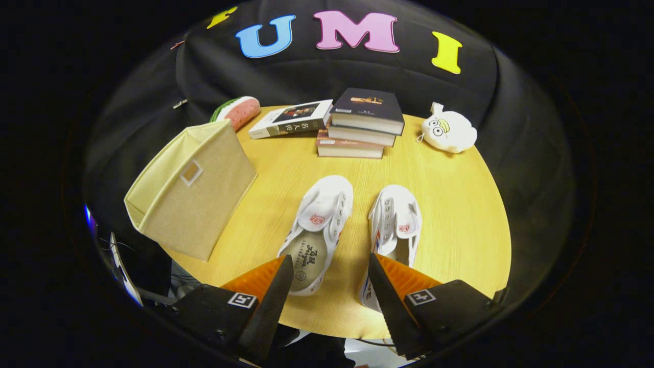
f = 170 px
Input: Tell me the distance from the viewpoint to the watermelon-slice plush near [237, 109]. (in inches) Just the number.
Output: 19
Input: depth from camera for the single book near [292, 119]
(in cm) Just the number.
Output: 44
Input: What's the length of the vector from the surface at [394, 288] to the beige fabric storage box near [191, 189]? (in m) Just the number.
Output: 0.30
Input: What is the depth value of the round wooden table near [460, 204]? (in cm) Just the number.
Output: 30
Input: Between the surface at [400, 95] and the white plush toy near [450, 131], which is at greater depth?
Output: surface at [400, 95]
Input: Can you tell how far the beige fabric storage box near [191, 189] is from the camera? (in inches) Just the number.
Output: 8
